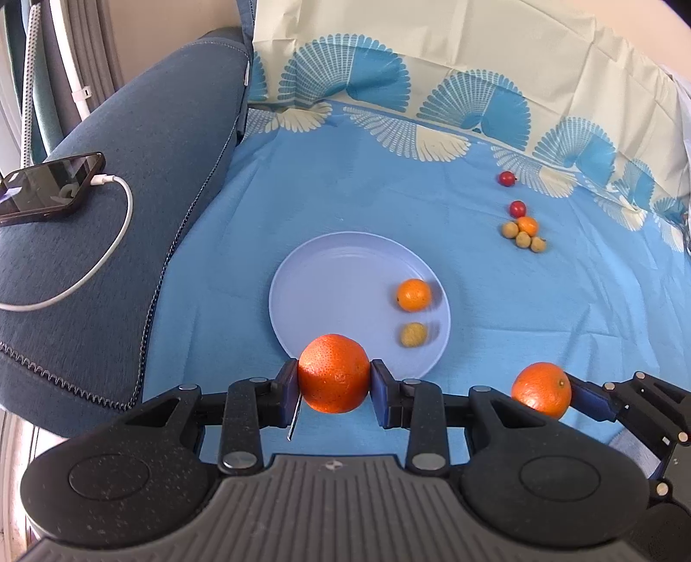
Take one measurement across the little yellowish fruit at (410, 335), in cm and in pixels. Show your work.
Actual span ≈ 3.1 cm
Edges: (399, 335), (428, 335)
Span in pixels = 428 − 399 = 29 px
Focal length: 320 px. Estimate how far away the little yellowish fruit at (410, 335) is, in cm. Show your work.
Distance from the camera = focal length × actual span / span in pixels = 320 × 3.1 / 29 = 34.2 cm
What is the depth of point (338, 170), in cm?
47.4
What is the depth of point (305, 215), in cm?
41.5
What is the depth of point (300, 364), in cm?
13.3
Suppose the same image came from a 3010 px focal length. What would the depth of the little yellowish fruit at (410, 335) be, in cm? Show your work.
Distance from the camera = focal length × actual span / span in pixels = 3010 × 3.1 / 29 = 321.8 cm
